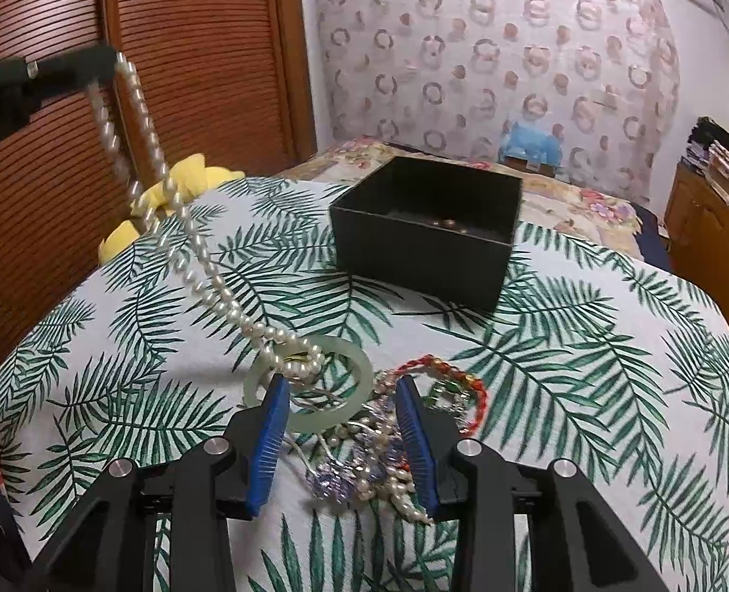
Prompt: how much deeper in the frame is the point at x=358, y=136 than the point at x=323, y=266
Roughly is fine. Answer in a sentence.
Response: With the point at x=323, y=266 set to zero depth, the point at x=358, y=136 sits at 1882 mm.

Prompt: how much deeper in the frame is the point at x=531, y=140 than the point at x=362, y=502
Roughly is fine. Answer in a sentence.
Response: With the point at x=362, y=502 set to zero depth, the point at x=531, y=140 sits at 1467 mm.

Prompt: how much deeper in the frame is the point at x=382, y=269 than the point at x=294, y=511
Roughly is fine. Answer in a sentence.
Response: With the point at x=294, y=511 set to zero depth, the point at x=382, y=269 sits at 113 mm.

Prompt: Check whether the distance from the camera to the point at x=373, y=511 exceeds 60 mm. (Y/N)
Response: Y

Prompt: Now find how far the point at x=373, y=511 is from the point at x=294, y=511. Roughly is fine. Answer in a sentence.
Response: The vector from the point at x=294, y=511 to the point at x=373, y=511 has a length of 37 mm.

